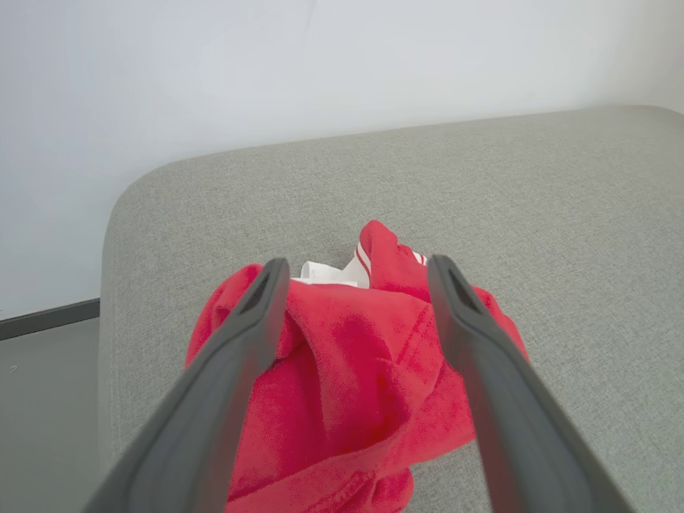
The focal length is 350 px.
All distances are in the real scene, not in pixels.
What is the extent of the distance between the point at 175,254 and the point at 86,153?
11.63 inches

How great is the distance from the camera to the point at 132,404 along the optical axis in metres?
0.185

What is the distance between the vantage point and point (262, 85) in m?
0.405

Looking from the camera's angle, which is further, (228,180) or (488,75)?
(488,75)

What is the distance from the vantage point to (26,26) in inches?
11.91

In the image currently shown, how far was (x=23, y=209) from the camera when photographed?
454 millimetres

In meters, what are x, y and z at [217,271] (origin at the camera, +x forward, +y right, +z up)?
(0.225, -0.078, -0.009)

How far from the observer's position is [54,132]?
0.388 m

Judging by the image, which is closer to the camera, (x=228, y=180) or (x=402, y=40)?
(x=228, y=180)

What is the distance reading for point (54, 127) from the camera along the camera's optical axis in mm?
383

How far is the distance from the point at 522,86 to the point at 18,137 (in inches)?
25.10

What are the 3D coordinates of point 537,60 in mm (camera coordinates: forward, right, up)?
(463, 263, 263)

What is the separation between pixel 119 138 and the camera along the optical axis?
0.414 meters

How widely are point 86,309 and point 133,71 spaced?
0.401 meters

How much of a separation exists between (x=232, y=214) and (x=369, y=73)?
0.907 ft

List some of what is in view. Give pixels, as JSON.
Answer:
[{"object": "seat", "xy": [595, 250]}, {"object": "red clothing", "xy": [345, 385]}]

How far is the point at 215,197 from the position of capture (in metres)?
0.273

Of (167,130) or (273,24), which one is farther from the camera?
(167,130)
